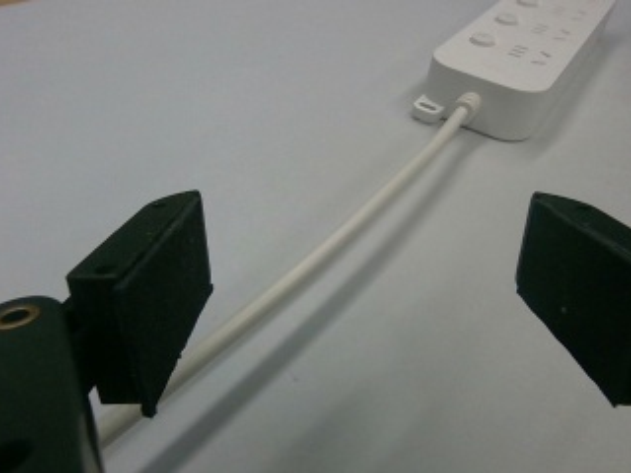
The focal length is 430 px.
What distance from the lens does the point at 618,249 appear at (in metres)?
0.07

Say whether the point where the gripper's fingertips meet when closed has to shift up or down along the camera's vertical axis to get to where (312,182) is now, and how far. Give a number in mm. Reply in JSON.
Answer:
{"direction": "up", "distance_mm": 34}

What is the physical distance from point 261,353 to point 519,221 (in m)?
0.13

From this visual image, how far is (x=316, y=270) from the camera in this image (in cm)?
17.2

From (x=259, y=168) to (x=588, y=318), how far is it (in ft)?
0.56

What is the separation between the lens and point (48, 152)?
0.757 ft

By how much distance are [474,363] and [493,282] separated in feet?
0.13

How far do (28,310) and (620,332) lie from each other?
0.10 meters

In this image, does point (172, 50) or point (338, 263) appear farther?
point (172, 50)

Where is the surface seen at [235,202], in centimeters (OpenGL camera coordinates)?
(-3.8, 1.6, -20.4)

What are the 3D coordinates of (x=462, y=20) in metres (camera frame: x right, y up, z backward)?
(0.129, 0.189, -0.366)

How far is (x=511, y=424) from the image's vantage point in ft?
0.43

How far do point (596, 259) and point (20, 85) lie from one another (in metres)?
0.33

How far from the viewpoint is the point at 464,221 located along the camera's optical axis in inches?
7.63

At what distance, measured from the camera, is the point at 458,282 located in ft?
0.56

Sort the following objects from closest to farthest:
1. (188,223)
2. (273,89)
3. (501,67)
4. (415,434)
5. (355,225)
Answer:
(188,223), (415,434), (355,225), (501,67), (273,89)

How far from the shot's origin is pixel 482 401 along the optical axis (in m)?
0.14

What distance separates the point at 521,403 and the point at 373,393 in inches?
1.90

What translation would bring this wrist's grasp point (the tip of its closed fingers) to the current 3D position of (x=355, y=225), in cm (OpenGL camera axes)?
(0.1, 1.1, -5.9)

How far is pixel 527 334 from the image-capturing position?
0.15 meters

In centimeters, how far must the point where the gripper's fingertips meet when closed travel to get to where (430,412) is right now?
5.9

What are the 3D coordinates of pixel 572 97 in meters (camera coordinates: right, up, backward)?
(0.169, 0.091, -0.271)

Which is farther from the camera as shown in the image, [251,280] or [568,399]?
[251,280]

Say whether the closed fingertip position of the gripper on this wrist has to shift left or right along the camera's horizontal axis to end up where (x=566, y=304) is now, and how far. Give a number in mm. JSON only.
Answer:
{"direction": "right", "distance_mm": 37}

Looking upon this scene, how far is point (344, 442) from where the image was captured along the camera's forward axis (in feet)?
0.42

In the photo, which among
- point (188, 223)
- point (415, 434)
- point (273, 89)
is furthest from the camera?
point (273, 89)

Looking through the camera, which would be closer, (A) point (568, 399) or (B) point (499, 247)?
(A) point (568, 399)
